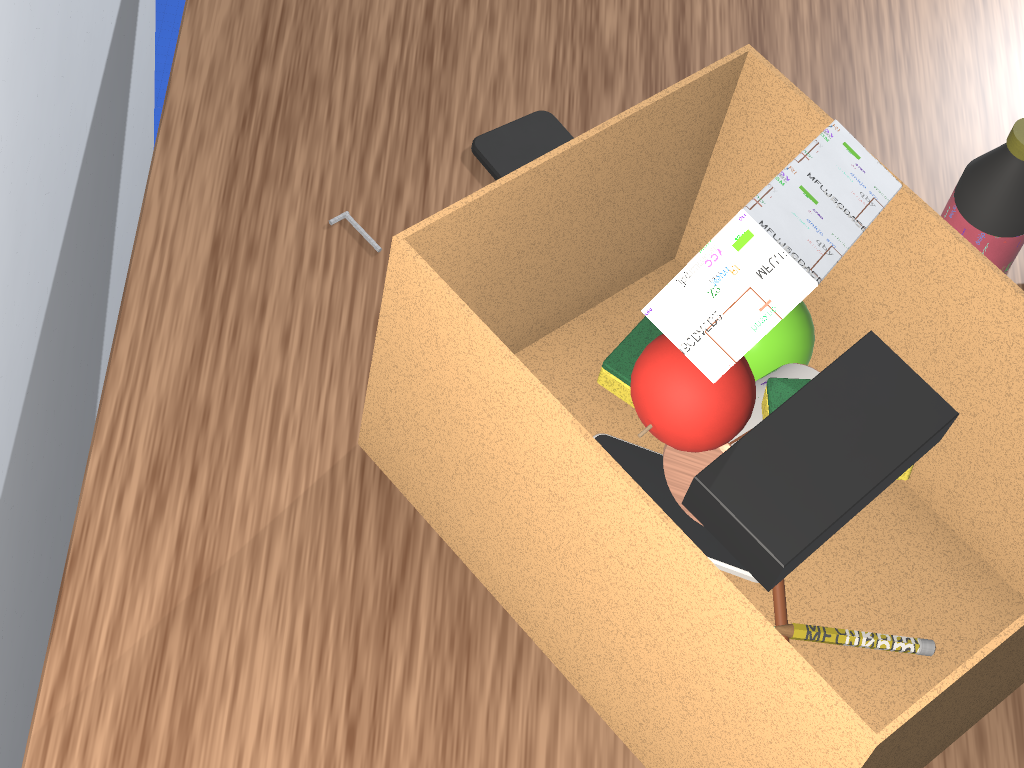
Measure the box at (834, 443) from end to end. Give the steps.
True span ≈ 15.6 cm
Endpoints: (721, 543), (915, 372)
Span in pixels = √((915 − 721)² + (543 − 372)²) = 259 px
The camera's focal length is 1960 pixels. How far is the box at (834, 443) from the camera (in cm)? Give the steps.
Distance = focal length × true span / span in pixels = 1960 × 15.6 / 259 = 118.1 cm
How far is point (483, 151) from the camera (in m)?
1.481
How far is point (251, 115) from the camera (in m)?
1.476
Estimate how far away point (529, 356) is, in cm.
138.2
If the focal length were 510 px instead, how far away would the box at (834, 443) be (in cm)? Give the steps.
Distance = focal length × true span / span in pixels = 510 × 15.6 / 259 = 30.7 cm
